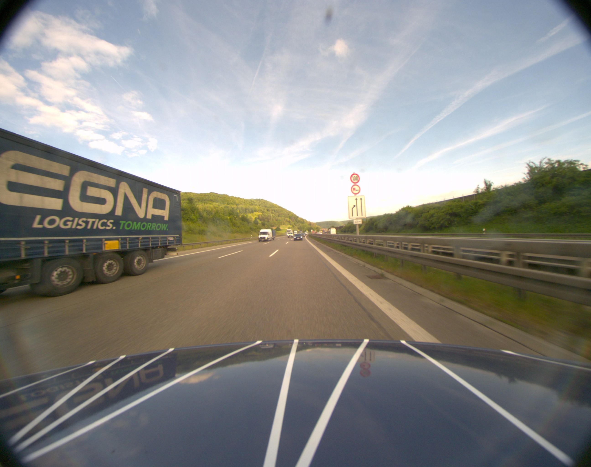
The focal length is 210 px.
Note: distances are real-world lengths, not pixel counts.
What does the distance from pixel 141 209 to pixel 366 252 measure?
33.0 ft

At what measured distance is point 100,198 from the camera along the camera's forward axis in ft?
22.3

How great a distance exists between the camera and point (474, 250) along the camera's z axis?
13.4 ft

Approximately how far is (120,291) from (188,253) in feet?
44.9

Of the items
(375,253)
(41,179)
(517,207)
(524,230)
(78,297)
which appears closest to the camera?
(41,179)

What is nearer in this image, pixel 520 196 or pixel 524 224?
pixel 524 224

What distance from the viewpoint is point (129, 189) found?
791cm

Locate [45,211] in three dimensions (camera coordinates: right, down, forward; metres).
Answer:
(-6.40, -0.63, 5.29)

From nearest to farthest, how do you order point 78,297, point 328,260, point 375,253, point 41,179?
point 41,179 < point 78,297 < point 375,253 < point 328,260

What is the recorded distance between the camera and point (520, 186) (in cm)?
2708

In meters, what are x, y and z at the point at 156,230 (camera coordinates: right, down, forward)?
(-6.34, -0.23, 9.38)

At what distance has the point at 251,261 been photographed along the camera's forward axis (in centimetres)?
1267

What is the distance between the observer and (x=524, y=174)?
28400mm

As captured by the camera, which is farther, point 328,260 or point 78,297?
point 328,260

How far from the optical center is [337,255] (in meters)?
14.5

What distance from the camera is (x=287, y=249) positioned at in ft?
66.9

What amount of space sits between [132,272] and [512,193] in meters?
39.9

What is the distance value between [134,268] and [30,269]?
2.98m

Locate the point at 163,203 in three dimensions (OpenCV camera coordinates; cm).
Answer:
(-637, -153, 994)

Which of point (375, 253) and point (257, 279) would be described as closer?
point (257, 279)

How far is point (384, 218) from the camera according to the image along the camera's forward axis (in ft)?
203

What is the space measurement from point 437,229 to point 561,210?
1702 cm

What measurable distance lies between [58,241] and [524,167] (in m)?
45.7
